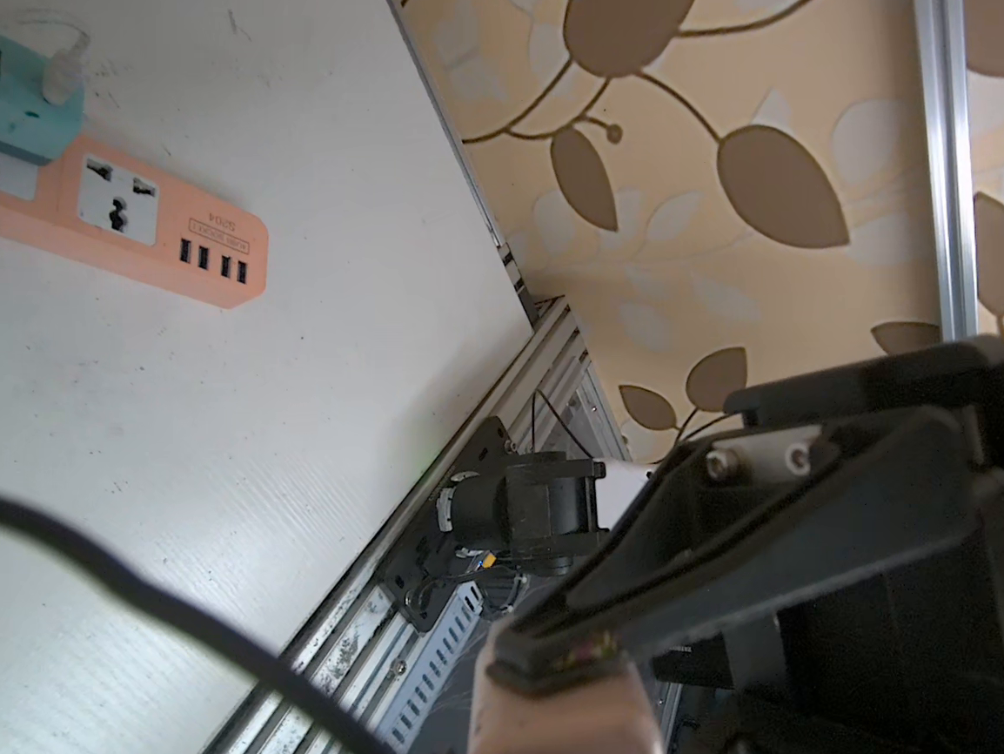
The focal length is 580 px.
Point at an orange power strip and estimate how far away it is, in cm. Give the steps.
Location: (91, 206)
Opposite edges: (51, 251), (88, 137)
Span in pixels = √((88 - 51)² + (251 - 137)²) = 120 px
True span ≈ 5.5 cm
Distance from the camera = focal length · true span / span in pixels = 580 · 5.5 / 120 = 26.6 cm
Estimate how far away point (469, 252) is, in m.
0.570
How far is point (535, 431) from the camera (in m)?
0.639
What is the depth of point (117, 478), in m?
0.309
